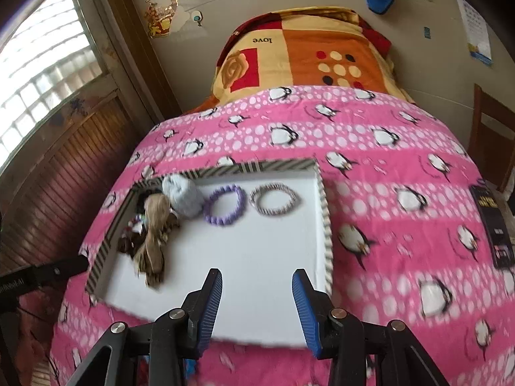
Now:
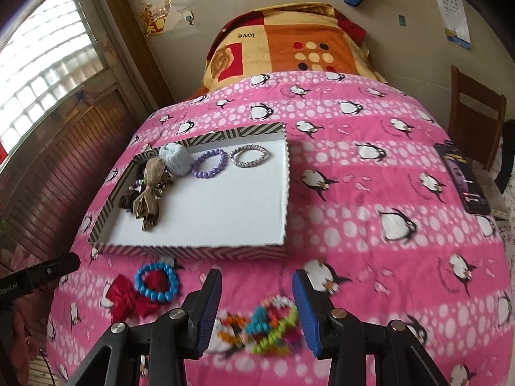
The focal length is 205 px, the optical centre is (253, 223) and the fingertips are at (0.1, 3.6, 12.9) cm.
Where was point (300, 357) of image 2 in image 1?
out of view
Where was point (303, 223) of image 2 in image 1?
[339, 299]
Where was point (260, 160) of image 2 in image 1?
[288, 207]
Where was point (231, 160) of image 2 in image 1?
[251, 203]
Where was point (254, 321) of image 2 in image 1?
out of view
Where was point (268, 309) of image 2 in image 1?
out of view
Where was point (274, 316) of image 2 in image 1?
out of view
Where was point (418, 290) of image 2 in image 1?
[443, 363]
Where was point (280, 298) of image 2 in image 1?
out of view
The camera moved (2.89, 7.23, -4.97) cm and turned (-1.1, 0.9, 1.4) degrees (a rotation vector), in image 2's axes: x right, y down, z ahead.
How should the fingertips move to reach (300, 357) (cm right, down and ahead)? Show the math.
Match in image 1: out of view, so can't triangulate
Depth by eye ≈ 15.7 cm
Right of the camera ≈ 4.3 cm
Down from the camera ≈ 12.5 cm
From the fingertips = (right, down, depth) − fingertips = (4.3, 12.5, 15.7) − (0.1, 3.6, 12.9) = (4.2, 8.9, 2.8) cm
Would the fingertips close on that exact spot? no
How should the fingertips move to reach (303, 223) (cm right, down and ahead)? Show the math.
Match in image 1: (339, 299)
Lens distortion: too large to triangulate
Depth by eye ≈ 23.8 cm
Right of the camera = (x − centre x) × depth / focal length = (303 − 253) × 23.8 / 205 = 5.8 cm
Down from the camera = (y − centre y) × depth / focal length = (223 − 223) × 23.8 / 205 = 0.0 cm
From the fingertips = (right, down, depth) − fingertips = (5.8, 0.0, 23.8) − (0.1, 3.6, 12.9) = (5.7, -3.6, 10.9) cm
Would the fingertips close on that exact spot? no
